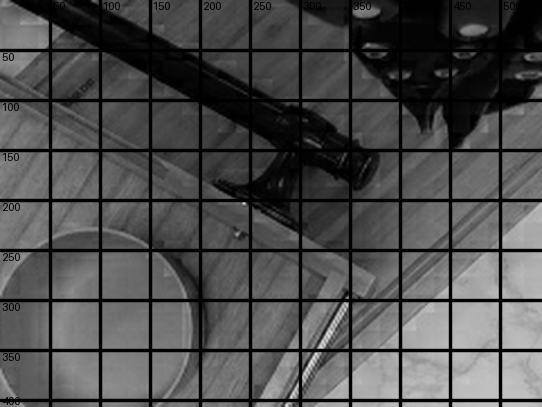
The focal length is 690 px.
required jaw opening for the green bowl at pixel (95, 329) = 0.115 m.
